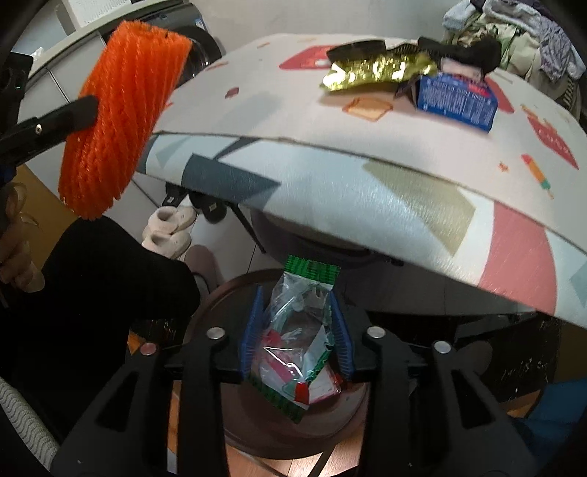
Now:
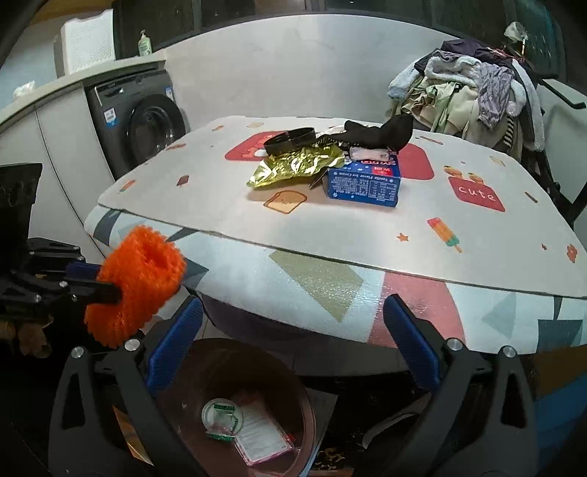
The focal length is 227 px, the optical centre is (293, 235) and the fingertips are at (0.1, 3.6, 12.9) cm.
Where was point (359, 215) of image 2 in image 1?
[455, 133]
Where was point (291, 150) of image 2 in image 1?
[363, 59]
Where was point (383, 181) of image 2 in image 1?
[480, 101]
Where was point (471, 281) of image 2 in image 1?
[564, 234]
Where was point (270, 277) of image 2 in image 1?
[367, 194]
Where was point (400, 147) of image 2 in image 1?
[487, 71]
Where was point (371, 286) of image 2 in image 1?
[483, 216]
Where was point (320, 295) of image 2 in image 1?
[432, 220]
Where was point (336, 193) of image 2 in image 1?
[426, 106]
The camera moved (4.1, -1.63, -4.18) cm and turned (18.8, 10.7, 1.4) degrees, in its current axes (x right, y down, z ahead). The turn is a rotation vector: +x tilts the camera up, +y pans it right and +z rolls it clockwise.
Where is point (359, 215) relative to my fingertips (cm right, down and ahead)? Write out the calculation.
Match in image 1: (455, 133)
Lens distortion: too large to triangulate
Depth ≈ 23.7 cm
Right of the camera ≈ 7.1 cm
Down from the camera ≈ -2.2 cm
From the fingertips = (right, down, depth) − fingertips = (7.1, -2.2, 23.7) − (0.1, 3.6, 12.9) = (7.0, -5.8, 10.8) cm
Between the fingers? no
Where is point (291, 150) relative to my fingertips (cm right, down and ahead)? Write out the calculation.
Match in image 1: (363, 59)
Lens distortion: too large to triangulate
Depth ≈ 33.7 cm
Right of the camera ≈ -0.3 cm
Down from the camera ≈ -13.2 cm
From the fingertips = (right, down, depth) − fingertips = (-0.3, -13.2, 33.7) − (0.1, 3.6, 12.9) = (-0.4, -16.8, 20.8) cm
Between the fingers? no
